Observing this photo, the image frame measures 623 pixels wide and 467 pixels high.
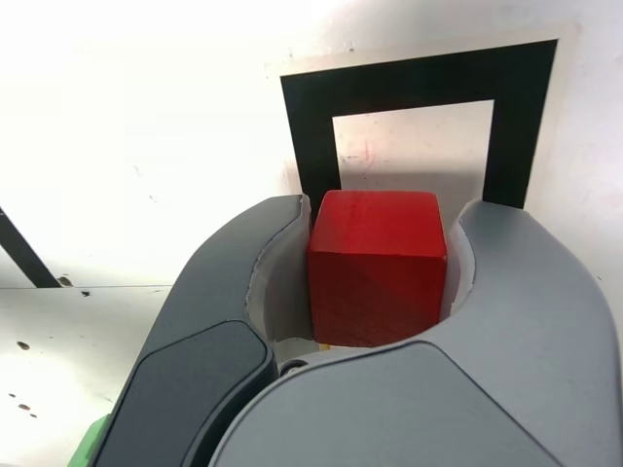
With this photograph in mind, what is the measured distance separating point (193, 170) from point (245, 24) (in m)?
0.069

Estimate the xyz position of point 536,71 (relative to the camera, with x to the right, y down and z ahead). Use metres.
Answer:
(0.082, -0.058, 0.135)

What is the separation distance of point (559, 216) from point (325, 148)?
10.9 centimetres

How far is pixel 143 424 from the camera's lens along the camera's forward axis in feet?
0.198

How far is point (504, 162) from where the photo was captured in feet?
0.513

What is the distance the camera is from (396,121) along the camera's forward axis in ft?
0.498

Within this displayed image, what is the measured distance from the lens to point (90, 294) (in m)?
0.245

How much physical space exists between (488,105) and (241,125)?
0.098m

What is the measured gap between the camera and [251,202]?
185 millimetres

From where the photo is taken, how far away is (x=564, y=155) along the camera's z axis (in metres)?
0.152

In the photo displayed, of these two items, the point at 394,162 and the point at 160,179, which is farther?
the point at 160,179

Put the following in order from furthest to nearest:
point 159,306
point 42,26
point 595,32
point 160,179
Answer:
point 159,306, point 160,179, point 42,26, point 595,32

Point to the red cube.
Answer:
(378, 269)

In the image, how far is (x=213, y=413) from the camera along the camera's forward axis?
0.198ft

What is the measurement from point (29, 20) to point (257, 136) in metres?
0.097

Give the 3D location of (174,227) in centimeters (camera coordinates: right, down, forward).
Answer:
(-7.1, -0.4, 20.0)

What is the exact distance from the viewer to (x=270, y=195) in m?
0.181

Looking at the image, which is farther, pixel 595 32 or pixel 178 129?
pixel 178 129
